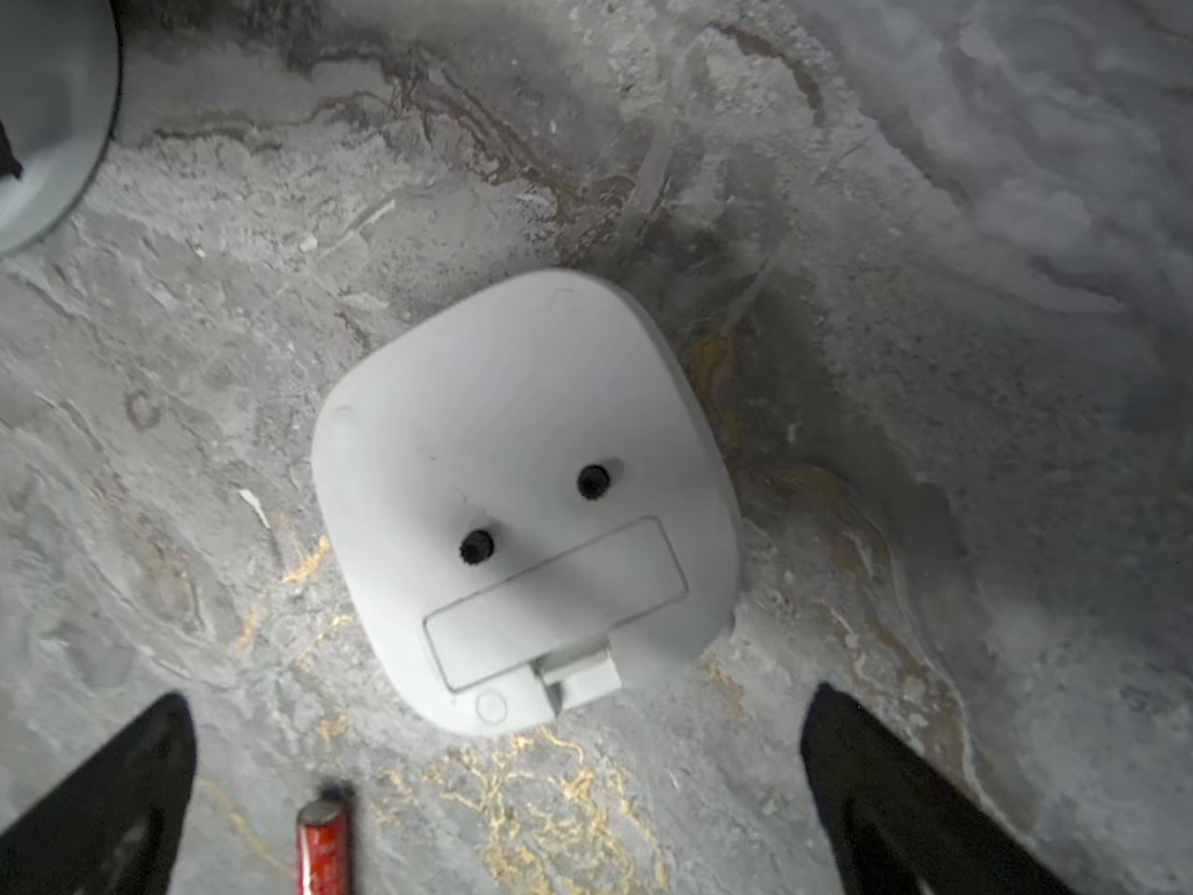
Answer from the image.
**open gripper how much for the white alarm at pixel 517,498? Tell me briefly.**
roughly 8.9cm

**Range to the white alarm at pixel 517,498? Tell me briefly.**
Approximately 13.8cm.

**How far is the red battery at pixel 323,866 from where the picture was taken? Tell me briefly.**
Depth: 17.4cm.

